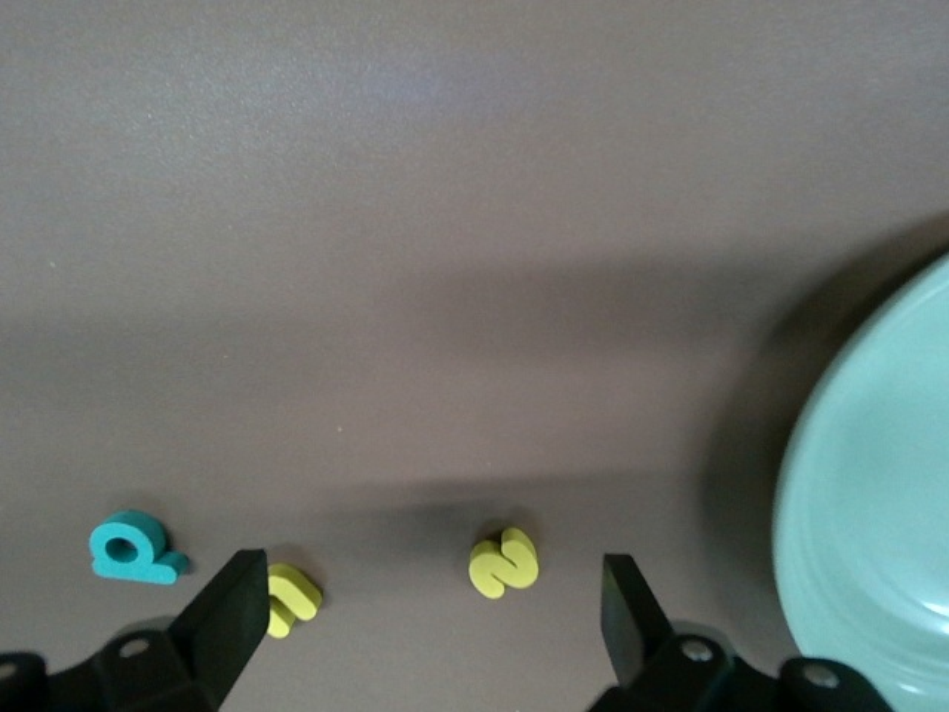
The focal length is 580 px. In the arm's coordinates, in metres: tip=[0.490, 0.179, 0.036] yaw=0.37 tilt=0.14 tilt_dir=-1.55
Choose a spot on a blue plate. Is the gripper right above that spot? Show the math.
Blue plate: pixel (862, 505)
Going straight down, the gripper lands at: (452, 495)
Offset right in the image ≈ 0.142 m
Offset up in the image ≈ 0.000 m
Image right, in the arm's axes = (cos(yaw), sin(yaw)) = (cos(0.37), sin(0.37)) = (0.932, 0.362)
Image up, in the arm's axes = (-sin(yaw), cos(yaw)) = (-0.362, 0.932)
Move = offset right × image right + offset up × image up = 0.142 × (0.932, 0.362) + 0.000 × (-0.362, 0.932) = (0.132, 0.051) m
Target = tip + move = (0.490, 0.179) + (0.132, 0.051) = (0.622, 0.230) m
Length of the move = √(0.132² + 0.051²) = 0.142 m
Lined up (within 0.02 m)? 0.142 ≥ 0.02, so no
